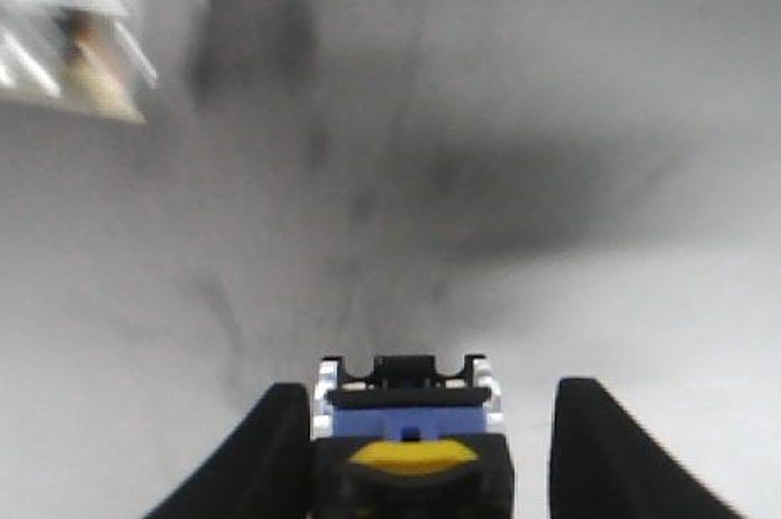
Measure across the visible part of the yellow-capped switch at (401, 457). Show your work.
Physical span: about 1.6 cm
Endpoints: (349, 459), (476, 456)
Span in pixels = sqrt((476 - 349)^2 + (459 - 456)^2) = 127 px
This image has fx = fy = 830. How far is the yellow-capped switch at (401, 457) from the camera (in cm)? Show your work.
Depth = focal length * physical span / span in pixels = 830 * 1.6 / 127 = 10.5 cm
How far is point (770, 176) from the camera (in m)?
0.191
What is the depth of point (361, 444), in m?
0.108
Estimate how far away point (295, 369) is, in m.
0.192
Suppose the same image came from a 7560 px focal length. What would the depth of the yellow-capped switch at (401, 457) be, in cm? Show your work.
Depth = focal length * physical span / span in pixels = 7560 * 1.6 / 127 = 95.2 cm
